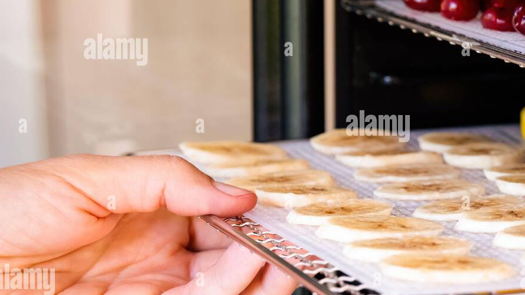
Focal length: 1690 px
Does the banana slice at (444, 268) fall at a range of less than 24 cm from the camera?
No

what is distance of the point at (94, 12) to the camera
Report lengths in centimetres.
77 cm

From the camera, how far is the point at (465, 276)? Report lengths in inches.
20 in

